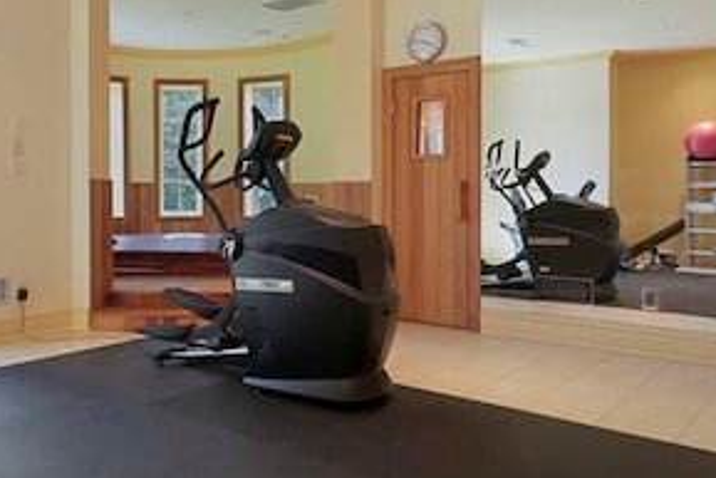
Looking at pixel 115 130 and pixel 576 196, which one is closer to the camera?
pixel 576 196

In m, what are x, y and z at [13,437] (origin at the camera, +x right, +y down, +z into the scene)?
(-1.55, 0.89, 2.77)

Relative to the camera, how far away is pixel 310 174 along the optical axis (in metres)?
9.31

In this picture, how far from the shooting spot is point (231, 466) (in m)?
2.66

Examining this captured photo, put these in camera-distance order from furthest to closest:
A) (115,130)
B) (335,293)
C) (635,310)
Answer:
1. (115,130)
2. (635,310)
3. (335,293)

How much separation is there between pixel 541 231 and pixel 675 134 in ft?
3.97

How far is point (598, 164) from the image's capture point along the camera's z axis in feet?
19.2

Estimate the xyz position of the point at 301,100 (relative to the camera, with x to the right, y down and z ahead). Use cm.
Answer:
(-85, -195, 918)

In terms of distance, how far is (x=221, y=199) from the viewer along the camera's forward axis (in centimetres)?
929

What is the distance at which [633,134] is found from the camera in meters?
5.80

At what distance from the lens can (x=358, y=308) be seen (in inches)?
133

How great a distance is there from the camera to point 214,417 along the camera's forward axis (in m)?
3.23

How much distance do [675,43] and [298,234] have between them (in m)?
3.70

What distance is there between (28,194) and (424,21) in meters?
3.61

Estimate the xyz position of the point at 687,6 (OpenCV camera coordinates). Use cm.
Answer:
(230, -171, 530)

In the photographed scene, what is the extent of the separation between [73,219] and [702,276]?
492cm

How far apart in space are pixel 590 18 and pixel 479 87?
0.97m

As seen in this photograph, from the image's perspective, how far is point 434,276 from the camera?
19.4ft

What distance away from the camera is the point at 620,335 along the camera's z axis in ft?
17.3

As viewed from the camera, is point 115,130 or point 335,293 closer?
point 335,293

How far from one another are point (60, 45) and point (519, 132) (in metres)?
3.87

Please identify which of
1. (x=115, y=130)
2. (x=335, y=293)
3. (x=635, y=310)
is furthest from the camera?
(x=115, y=130)
